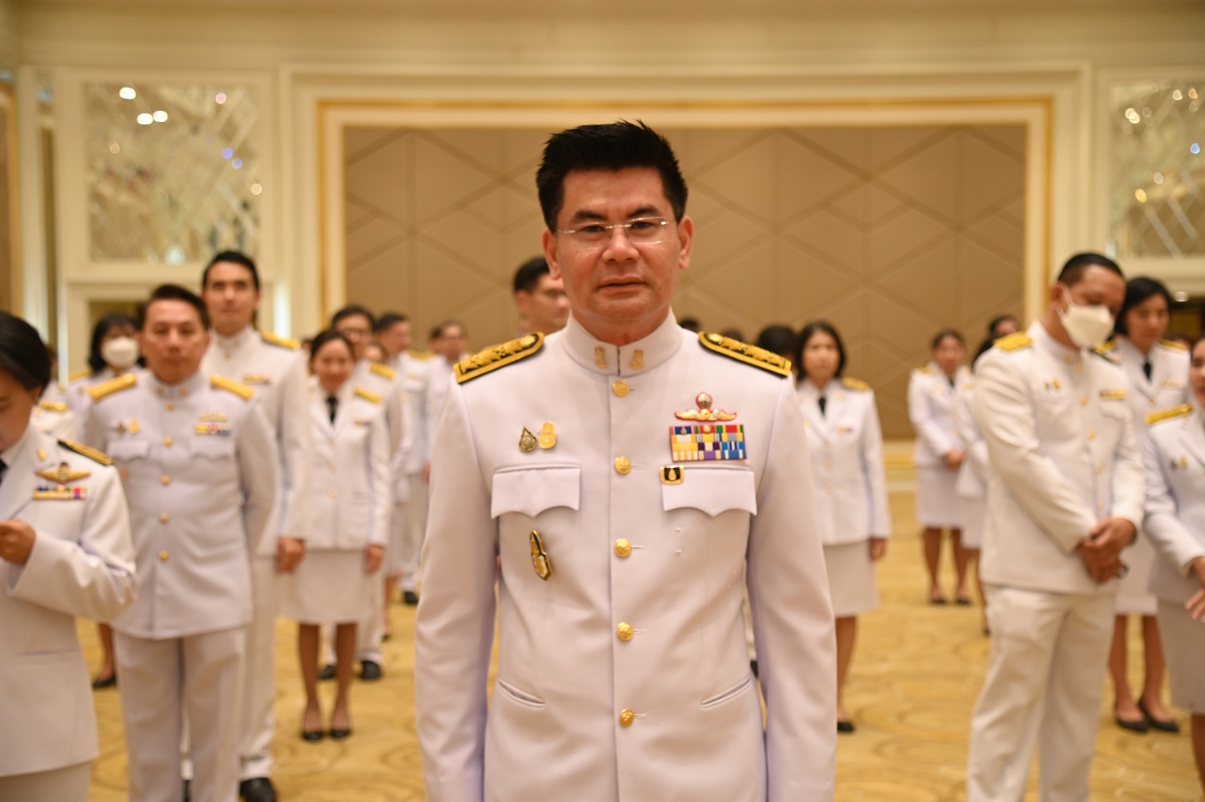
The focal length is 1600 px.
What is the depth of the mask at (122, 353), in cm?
690.0
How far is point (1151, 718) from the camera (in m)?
5.938
